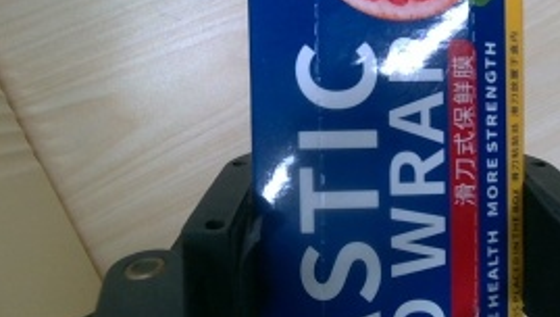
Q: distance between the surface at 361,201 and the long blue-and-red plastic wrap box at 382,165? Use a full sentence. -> Going straight from the surface at 361,201 to the long blue-and-red plastic wrap box at 382,165 covers 0.3 inches.
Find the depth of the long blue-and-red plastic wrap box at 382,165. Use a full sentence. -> The camera's distance to the long blue-and-red plastic wrap box at 382,165 comes out to 3.2 inches.
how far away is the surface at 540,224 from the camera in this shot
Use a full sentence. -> The distance from the camera to the surface at 540,224 is 2.9 inches.
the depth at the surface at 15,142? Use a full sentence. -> The picture puts the surface at 15,142 at a depth of 8.7 inches.
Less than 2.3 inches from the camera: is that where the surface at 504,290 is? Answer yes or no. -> No
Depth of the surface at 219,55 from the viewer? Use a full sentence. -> The camera is separated from the surface at 219,55 by 9.3 inches.
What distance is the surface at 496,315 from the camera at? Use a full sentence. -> The distance from the camera to the surface at 496,315 is 3.1 inches.
